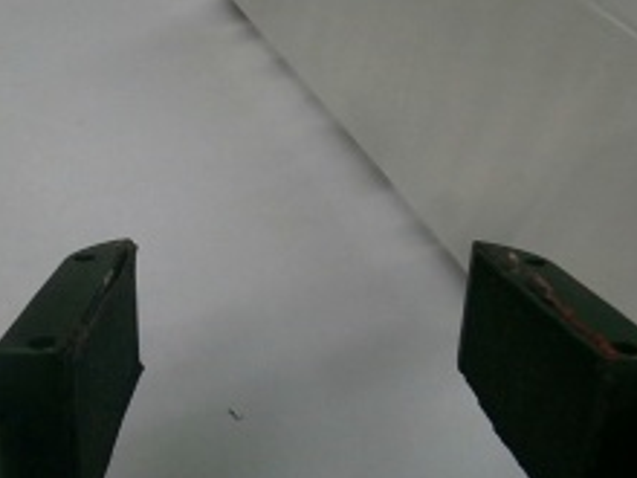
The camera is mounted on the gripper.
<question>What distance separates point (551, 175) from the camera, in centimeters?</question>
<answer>14.4</answer>
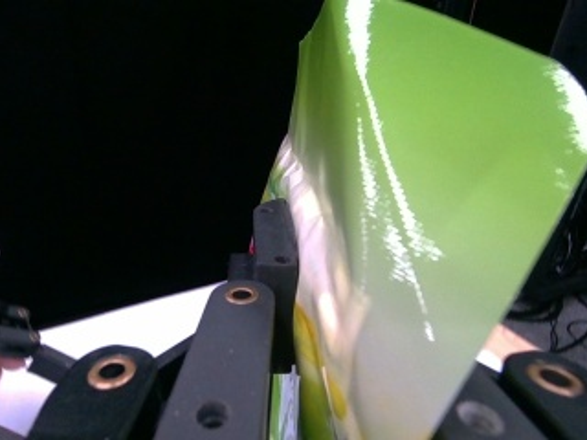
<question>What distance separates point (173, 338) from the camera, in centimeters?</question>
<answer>39.6</answer>
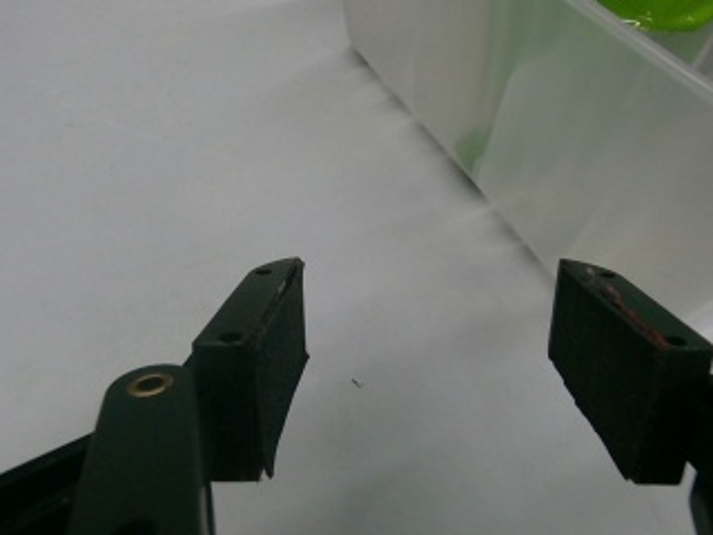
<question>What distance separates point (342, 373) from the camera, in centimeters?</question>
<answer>15.8</answer>
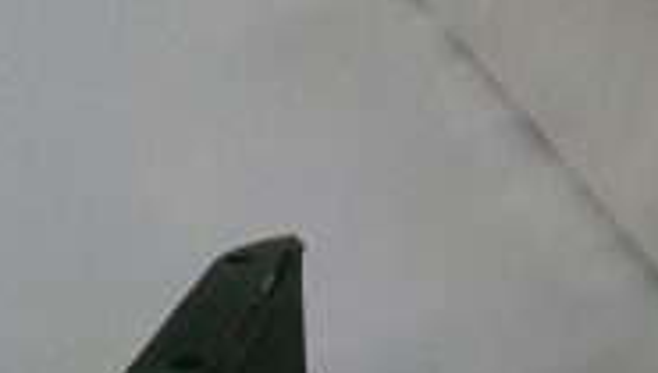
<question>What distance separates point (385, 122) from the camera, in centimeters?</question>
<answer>23.0</answer>
